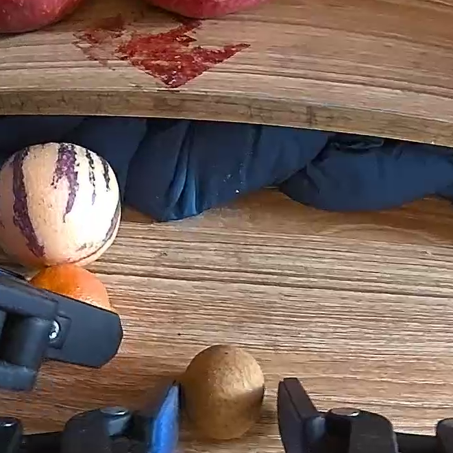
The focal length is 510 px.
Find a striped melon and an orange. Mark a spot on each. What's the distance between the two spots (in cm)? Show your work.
Striped melon: pixel (53, 199), depth: about 16.4 cm
Orange: pixel (69, 279), depth: about 16.6 cm
Difference in the image plane: about 2.7 cm
Depth difference = 16.6 - 16.4 = 0.2 cm
Straight-line distance = sqrt(difference in the image plane^2 + depth difference^2) = sqrt(2.7^2 + 0.2^2) = 2.7 cm
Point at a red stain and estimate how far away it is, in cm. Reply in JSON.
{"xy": [172, 56], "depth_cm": 17.6}
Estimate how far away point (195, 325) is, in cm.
18.7
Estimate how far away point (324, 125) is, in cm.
17.1
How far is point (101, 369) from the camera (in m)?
0.174
